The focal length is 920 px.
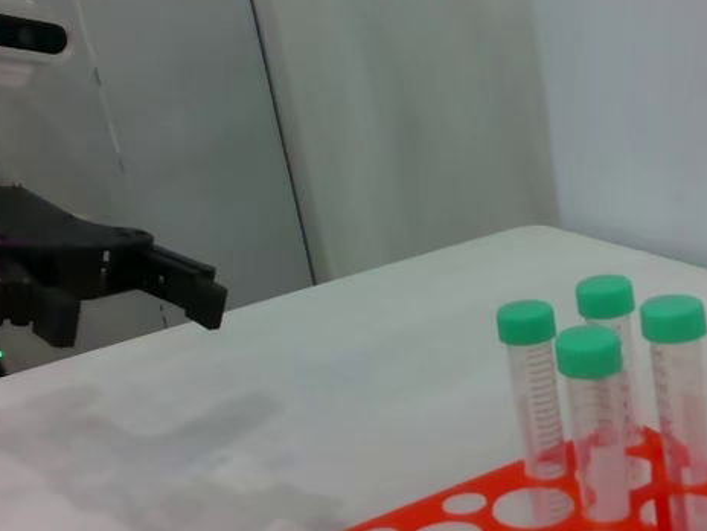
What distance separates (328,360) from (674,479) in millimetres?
371

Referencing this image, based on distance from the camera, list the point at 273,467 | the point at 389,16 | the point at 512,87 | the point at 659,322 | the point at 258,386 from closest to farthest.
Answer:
1. the point at 659,322
2. the point at 273,467
3. the point at 258,386
4. the point at 512,87
5. the point at 389,16

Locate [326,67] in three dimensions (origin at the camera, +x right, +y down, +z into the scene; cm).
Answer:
(-4.6, -34.1, 157.9)

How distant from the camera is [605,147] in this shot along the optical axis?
80.3cm

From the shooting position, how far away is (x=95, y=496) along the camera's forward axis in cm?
55.0

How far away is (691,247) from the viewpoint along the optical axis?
741 mm

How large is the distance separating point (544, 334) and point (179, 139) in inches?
63.40

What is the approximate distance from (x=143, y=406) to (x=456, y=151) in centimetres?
71.4

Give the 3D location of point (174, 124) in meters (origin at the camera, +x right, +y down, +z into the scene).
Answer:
(-0.362, -0.285, 1.862)

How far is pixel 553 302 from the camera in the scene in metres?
0.72

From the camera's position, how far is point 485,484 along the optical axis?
371mm

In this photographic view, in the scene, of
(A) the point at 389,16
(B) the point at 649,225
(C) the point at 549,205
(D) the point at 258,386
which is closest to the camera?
(D) the point at 258,386

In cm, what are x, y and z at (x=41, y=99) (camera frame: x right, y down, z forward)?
(-60.6, -32.2, 180.2)

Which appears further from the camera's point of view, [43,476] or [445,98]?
[445,98]

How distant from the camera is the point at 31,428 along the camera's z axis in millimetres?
666

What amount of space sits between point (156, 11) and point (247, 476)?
1437 mm

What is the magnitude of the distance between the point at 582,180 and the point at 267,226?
45.56 inches

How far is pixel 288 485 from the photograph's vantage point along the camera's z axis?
52.3 cm

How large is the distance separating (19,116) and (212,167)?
38.1cm

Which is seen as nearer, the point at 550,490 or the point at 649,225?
the point at 550,490

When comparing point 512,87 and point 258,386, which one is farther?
point 512,87

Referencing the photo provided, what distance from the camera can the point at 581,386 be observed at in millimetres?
321

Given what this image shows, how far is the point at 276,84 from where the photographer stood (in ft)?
5.99
